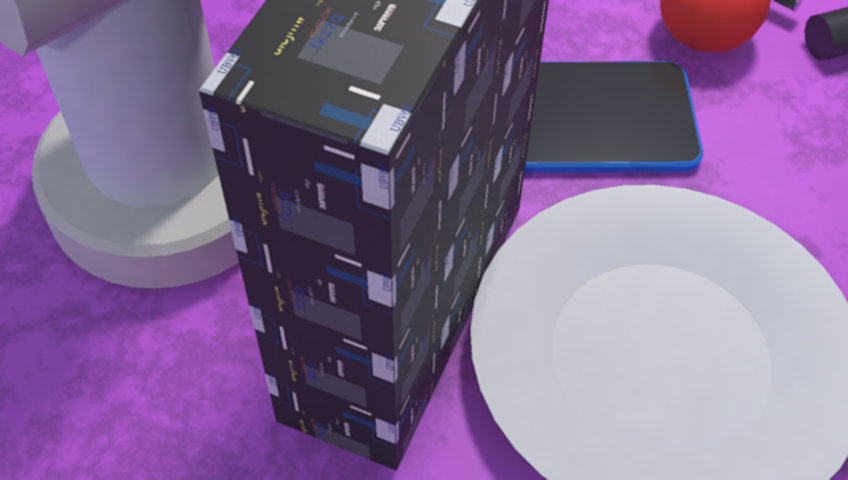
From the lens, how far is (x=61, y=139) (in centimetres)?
53.2

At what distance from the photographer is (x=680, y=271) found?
52.8cm

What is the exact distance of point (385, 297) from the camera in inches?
13.91

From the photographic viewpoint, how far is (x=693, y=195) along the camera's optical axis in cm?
53.7

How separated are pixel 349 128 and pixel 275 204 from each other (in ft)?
0.170

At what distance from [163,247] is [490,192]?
157mm

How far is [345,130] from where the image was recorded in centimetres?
29.5

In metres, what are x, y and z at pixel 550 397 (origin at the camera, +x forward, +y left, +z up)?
(0.483, -0.057, -0.071)

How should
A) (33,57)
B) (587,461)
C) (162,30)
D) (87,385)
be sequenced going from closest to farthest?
(162,30)
(587,461)
(87,385)
(33,57)

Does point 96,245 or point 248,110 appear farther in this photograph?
point 96,245

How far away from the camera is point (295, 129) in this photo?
0.300 meters

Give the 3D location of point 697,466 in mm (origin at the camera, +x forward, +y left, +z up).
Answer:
(466, -119, -99)

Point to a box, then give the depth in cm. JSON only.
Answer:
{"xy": [370, 194], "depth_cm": 31.0}

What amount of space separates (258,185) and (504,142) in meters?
0.147

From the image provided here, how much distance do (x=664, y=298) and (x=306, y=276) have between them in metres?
0.221

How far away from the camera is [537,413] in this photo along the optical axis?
0.474 meters

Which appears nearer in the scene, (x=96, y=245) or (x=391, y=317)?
(x=391, y=317)

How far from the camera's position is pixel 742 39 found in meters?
0.594
